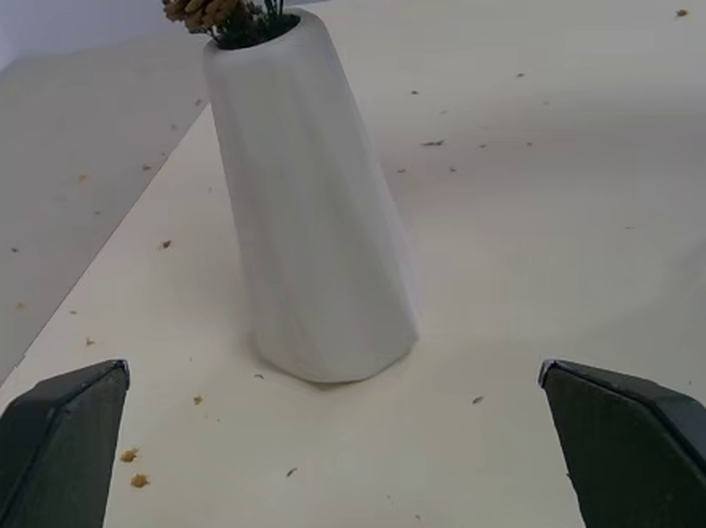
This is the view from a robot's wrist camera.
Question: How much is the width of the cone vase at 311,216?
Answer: ~5.8 centimetres

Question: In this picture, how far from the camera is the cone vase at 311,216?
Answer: ~22.4 centimetres

